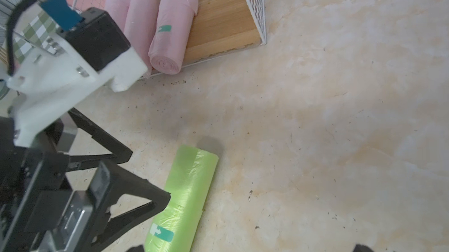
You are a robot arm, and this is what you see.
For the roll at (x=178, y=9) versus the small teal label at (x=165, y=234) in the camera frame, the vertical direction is up.
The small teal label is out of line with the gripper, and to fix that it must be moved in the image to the right.
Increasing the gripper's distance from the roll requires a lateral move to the right.
